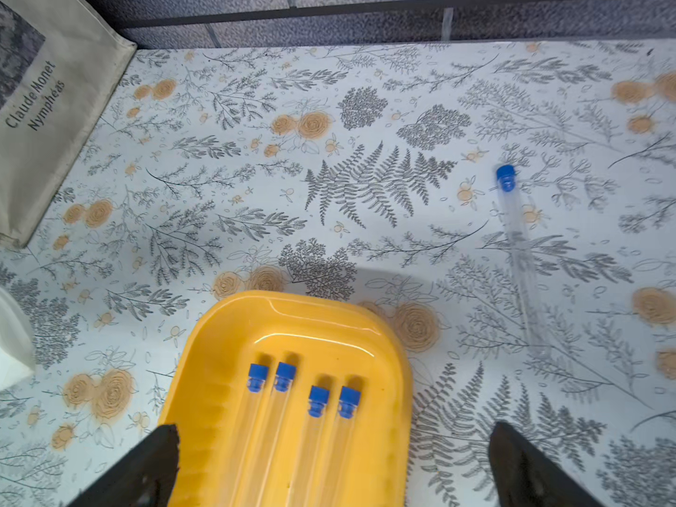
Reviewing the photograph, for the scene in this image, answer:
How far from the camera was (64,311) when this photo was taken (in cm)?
34.2

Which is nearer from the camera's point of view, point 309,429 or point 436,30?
point 309,429

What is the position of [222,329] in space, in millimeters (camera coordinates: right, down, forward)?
(-91, 56, 244)

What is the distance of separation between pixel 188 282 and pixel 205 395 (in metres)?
0.126

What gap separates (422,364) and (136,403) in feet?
0.857

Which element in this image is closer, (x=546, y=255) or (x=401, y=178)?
(x=546, y=255)

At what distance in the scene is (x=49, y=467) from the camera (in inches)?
10.81

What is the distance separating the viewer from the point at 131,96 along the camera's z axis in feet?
1.584

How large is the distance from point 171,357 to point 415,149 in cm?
31.5

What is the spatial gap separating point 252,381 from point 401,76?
357 millimetres

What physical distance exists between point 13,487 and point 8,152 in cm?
35.7

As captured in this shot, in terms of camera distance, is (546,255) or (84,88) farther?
(84,88)

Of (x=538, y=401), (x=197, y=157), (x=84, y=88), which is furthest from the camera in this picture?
(x=84, y=88)

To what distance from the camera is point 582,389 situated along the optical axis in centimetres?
22.8

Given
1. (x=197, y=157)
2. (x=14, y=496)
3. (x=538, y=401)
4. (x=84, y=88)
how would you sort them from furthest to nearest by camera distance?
(x=84, y=88) → (x=197, y=157) → (x=14, y=496) → (x=538, y=401)

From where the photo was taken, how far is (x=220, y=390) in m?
0.255

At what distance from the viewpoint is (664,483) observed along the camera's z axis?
0.659 ft

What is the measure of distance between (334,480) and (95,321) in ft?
0.955

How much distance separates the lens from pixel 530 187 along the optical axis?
299 millimetres

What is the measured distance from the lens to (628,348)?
23.4 cm

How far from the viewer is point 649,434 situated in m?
0.212

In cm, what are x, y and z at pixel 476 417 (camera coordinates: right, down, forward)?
(10.2, 11.3, 23.3)

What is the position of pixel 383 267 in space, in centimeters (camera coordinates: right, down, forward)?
(4.2, 1.2, 29.4)
